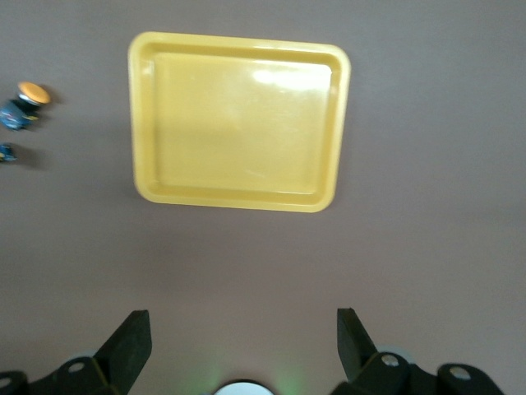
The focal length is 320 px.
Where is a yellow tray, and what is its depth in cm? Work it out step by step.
Location: (238, 117)
Edges: (131, 115), (342, 129)
Size in the image = √((342 - 131)² + (129 - 115)²) = 211 px
Physical size ≈ 33.2 cm
Distance = focal length × physical size / size in the image = 320 × 33.2 / 211 = 50.4 cm
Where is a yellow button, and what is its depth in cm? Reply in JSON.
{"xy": [35, 92], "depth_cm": 49.3}
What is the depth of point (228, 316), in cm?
63.7
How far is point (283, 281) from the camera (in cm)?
61.2
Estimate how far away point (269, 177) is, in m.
0.555
